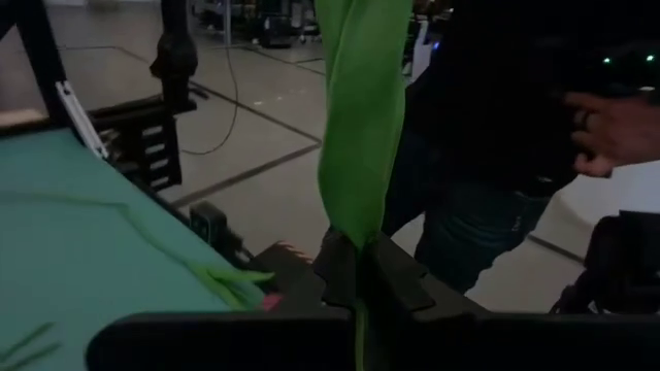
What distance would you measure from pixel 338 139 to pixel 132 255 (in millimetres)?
428

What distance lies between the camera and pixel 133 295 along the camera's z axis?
375mm

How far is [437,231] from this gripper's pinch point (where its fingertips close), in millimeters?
708

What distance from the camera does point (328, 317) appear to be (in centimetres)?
3.5

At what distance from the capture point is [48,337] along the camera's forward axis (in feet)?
1.058

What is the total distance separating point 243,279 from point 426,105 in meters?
0.501

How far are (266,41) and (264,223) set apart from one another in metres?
4.186

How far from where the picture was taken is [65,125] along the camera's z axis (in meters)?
0.642

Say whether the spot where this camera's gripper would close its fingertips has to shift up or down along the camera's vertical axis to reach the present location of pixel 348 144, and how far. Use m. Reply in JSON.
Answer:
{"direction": "up", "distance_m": 0.032}

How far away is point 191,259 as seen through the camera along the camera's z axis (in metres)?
0.428

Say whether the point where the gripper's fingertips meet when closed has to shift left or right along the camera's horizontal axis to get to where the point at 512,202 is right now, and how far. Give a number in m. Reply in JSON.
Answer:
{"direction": "right", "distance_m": 0.356}

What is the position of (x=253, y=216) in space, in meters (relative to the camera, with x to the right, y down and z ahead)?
(-0.442, 0.158, 1.871)

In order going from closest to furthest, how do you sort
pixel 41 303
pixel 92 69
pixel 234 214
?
1. pixel 41 303
2. pixel 234 214
3. pixel 92 69

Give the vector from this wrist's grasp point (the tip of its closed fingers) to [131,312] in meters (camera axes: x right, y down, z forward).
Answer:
(-0.227, 0.115, 0.248)

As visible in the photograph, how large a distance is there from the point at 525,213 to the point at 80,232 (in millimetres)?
783

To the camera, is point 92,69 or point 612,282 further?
point 92,69

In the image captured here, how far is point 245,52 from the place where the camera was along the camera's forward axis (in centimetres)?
498.3

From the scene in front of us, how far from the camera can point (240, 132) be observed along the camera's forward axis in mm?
2779

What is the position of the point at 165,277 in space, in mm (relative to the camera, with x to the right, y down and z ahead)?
(-202, 108, 402)

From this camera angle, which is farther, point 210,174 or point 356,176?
point 210,174

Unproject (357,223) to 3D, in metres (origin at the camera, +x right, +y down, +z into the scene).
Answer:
(0.008, 0.010, 0.102)

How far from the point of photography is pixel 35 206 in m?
0.468

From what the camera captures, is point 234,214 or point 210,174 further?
point 210,174

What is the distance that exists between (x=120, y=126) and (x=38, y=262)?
41.0 cm

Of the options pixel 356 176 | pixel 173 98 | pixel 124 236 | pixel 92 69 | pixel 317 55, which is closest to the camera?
pixel 356 176

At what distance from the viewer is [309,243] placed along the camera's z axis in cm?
175.3

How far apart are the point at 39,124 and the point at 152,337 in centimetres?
82.8
